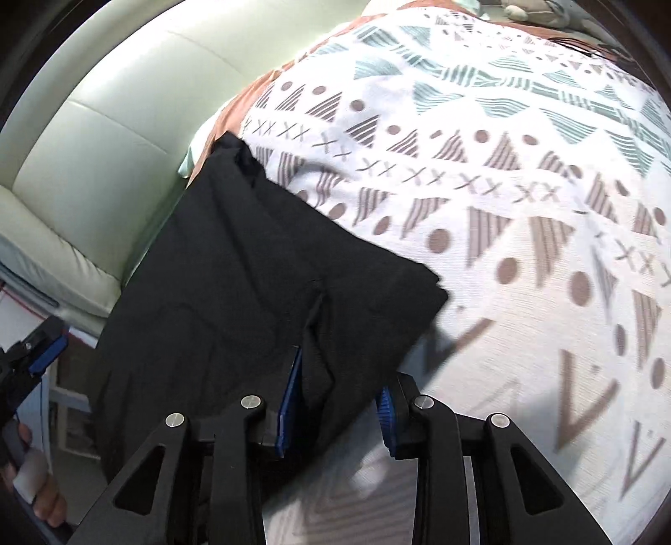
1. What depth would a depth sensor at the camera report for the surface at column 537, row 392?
Around 8.0 centimeters.
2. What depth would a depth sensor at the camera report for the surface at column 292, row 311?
Around 13.9 centimeters.
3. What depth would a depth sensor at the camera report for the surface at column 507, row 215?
Around 12.5 centimeters.
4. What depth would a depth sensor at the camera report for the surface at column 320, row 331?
Around 12.7 centimeters.
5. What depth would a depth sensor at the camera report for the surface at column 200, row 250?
Around 17.5 centimeters.
